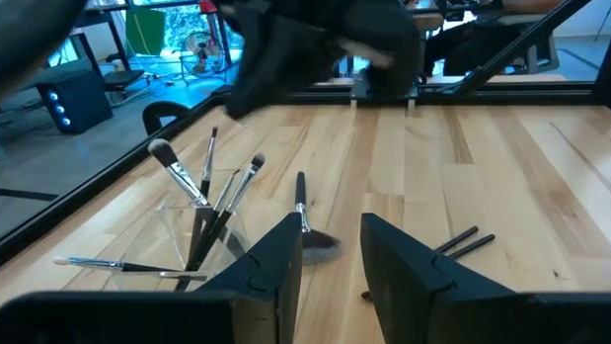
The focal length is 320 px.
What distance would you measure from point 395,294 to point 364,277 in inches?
8.65

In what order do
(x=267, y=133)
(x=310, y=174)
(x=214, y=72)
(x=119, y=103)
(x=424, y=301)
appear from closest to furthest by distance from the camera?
1. (x=424, y=301)
2. (x=310, y=174)
3. (x=267, y=133)
4. (x=119, y=103)
5. (x=214, y=72)

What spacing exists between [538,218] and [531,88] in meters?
0.374

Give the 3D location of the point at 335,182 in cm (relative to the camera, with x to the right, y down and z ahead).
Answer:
(3.9, 1.4, 41.9)

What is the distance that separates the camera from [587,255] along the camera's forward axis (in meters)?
0.279

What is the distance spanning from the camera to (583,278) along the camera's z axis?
26.1 centimetres

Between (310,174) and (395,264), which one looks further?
(310,174)

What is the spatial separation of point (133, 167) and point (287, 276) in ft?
1.699

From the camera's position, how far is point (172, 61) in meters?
4.206

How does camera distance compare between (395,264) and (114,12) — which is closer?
(395,264)

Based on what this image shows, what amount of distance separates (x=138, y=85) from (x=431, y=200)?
14.860 ft

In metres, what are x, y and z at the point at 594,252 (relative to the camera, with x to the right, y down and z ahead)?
(0.257, 0.071, 0.282)

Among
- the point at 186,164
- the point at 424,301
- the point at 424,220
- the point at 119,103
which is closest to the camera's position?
the point at 424,301

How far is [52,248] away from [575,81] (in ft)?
2.740

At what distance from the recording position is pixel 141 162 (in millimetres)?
522

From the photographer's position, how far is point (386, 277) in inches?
3.25

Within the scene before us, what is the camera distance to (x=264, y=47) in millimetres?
218

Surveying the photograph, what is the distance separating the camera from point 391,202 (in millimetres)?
373

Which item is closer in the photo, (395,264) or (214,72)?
(395,264)

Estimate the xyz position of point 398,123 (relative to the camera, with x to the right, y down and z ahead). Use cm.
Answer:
(16.1, -8.5, 55.5)

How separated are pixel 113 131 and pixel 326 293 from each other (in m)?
3.477

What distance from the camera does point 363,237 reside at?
0.332 ft

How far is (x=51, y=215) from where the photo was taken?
0.391 metres
